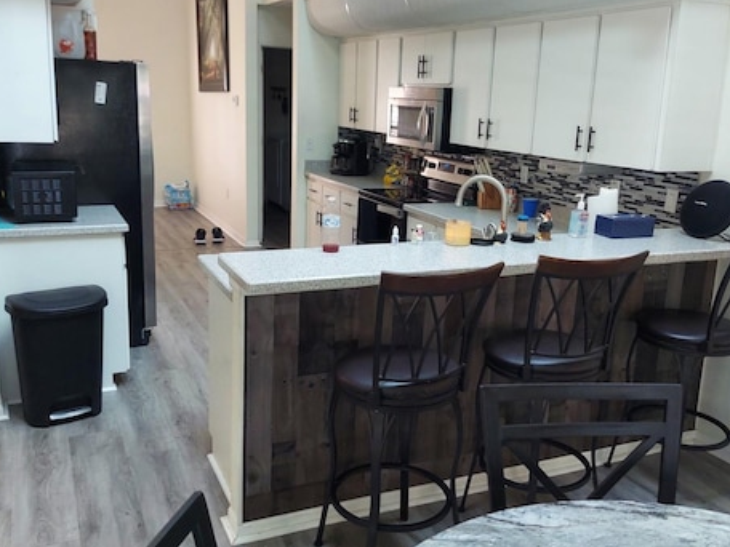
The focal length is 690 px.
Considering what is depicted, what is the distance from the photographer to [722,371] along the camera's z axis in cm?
321

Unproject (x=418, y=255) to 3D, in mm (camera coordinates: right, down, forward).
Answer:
(201, -70, 2577)

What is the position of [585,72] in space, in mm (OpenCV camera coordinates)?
(1062, -970, 3284)

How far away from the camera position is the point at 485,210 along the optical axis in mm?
4223

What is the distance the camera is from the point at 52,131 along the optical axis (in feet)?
10.5

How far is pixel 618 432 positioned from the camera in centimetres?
161

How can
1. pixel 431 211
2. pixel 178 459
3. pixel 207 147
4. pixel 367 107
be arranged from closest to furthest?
pixel 178 459 → pixel 431 211 → pixel 367 107 → pixel 207 147

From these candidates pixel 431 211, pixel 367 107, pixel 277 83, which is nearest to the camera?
pixel 431 211

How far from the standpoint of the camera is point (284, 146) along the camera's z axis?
23.7 feet

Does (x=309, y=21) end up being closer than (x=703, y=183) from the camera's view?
No

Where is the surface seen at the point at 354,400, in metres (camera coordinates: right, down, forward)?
(-0.03, 0.40, 2.18)

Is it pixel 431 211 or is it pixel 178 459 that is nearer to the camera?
pixel 178 459

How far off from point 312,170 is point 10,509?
150 inches

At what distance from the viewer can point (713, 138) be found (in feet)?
10.0

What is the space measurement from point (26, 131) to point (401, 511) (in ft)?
7.66

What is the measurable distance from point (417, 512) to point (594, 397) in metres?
1.36

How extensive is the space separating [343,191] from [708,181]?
8.92ft

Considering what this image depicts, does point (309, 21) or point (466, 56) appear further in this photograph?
point (309, 21)

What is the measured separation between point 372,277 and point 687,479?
70.1 inches

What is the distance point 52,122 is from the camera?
3.19 meters

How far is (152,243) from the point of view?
428cm

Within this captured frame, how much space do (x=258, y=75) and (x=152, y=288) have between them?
9.65 ft

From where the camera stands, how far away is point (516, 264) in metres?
2.48
